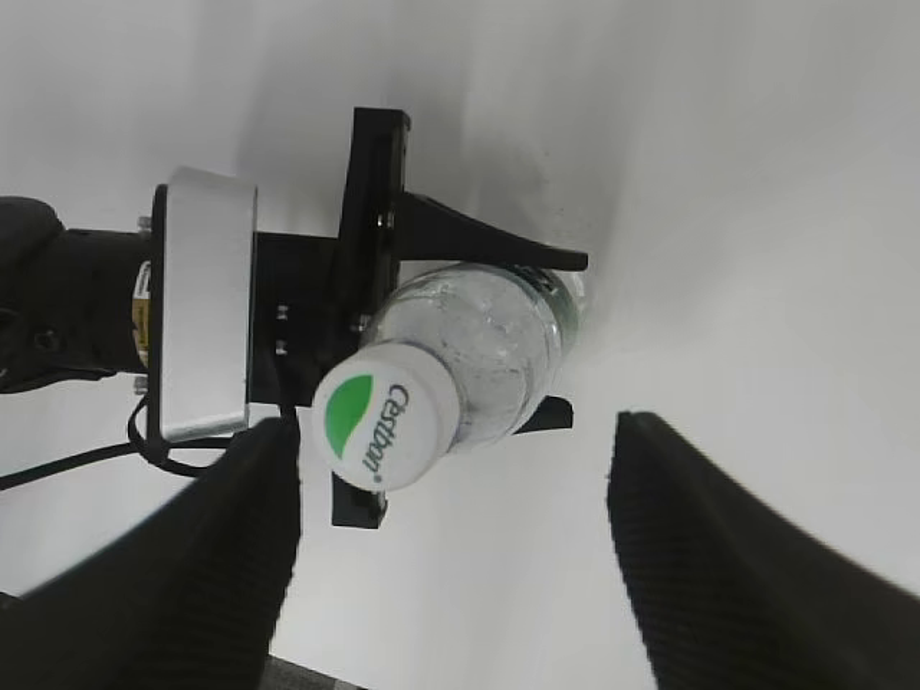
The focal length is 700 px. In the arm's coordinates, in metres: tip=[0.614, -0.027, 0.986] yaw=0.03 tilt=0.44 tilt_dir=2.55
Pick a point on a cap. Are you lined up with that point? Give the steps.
Cap: pixel (377, 426)
Where the gripper would land: (613, 298)
Error right in the picture ≈ -0.023 m
Error up in the picture ≈ 0.000 m
Picture right, in the arm's axes = (cos(yaw), sin(yaw)) = (cos(0.03), sin(0.03)) = (1.000, 0.030)
Picture up, in the arm's axes = (-sin(yaw), cos(yaw)) = (-0.030, 1.000)
Move = error right × picture right + error up × picture up = -0.023 × (1.000, 0.030) + 0.000 × (-0.030, 1.000) = (-0.023, -0.001) m
Goal = tip + move = (0.614, -0.027) + (-0.023, -0.001) = (0.591, -0.028) m
Distance to move = √((-0.023)² + (-0.001)²) = 0.023 m
Lined up (within 0.02 m)? 0.023 ≥ 0.02, so no
